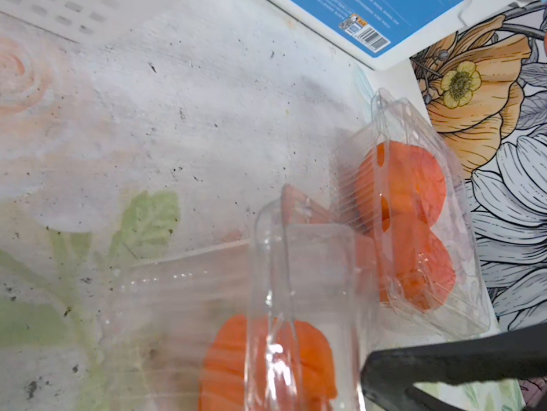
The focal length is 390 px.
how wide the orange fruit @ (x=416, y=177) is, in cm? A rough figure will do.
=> 7 cm
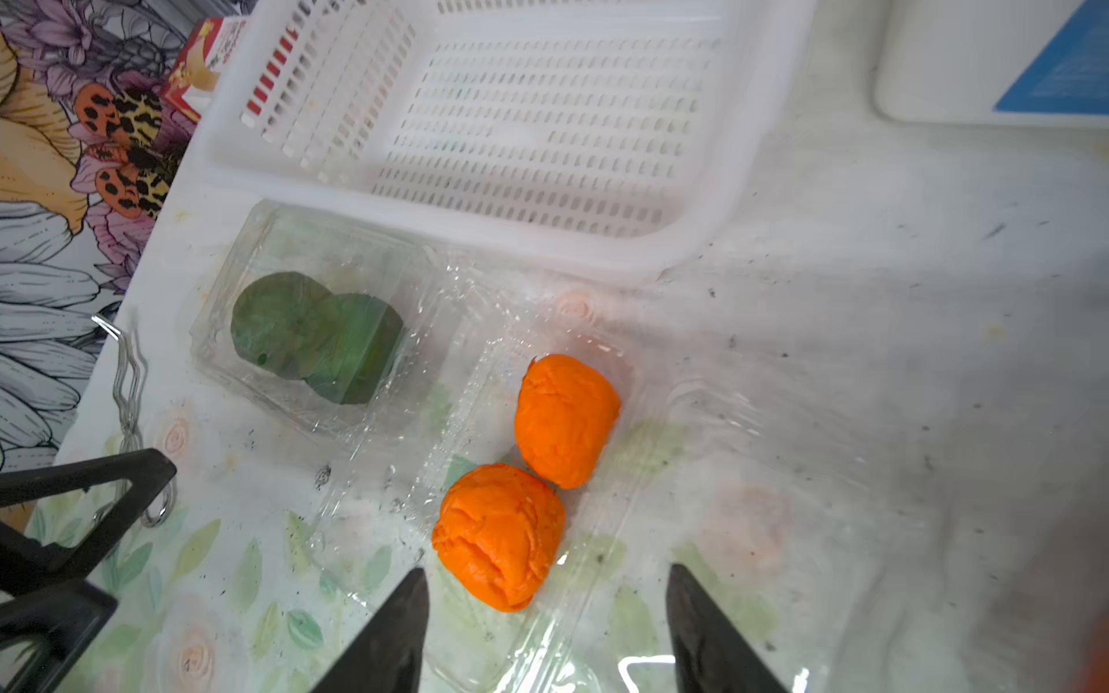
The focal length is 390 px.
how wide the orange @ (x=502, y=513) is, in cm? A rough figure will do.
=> 6 cm
